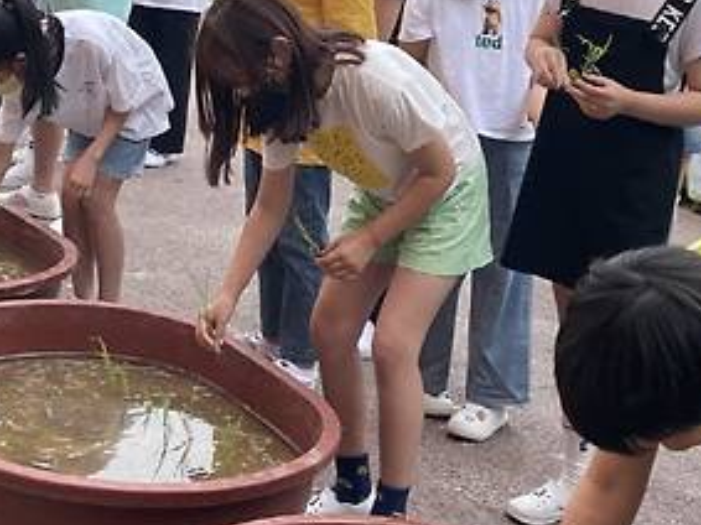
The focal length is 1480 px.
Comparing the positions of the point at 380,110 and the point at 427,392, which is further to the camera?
the point at 427,392

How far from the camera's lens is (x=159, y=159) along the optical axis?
672cm

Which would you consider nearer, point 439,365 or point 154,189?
point 439,365

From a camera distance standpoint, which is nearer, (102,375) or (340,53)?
(340,53)

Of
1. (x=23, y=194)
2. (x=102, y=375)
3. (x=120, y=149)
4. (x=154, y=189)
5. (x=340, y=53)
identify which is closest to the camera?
(x=340, y=53)

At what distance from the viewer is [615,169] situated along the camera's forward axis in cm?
329

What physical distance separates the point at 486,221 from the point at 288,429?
0.64 meters

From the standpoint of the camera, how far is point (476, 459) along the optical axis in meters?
3.97

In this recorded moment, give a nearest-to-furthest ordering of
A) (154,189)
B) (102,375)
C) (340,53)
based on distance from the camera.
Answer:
(340,53)
(102,375)
(154,189)

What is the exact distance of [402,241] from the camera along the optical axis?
124 inches

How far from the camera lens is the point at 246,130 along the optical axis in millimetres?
2885

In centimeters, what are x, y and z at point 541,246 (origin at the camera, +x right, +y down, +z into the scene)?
(43, -4, 338)

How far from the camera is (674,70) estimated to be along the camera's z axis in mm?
3234

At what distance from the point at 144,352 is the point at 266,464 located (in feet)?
2.04

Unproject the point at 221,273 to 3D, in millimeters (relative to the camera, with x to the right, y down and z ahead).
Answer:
(-471, 41, 5371)

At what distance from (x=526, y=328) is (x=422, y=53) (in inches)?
32.3

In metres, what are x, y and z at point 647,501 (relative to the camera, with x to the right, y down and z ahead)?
(0.76, 0.61, 3.82)

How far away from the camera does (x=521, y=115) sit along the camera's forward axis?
3925mm

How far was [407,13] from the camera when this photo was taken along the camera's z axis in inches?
156

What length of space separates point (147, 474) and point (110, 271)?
1.37 m

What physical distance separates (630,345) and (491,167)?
236 cm

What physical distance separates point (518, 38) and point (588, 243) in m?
0.81

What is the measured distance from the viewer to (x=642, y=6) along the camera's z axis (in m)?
3.18
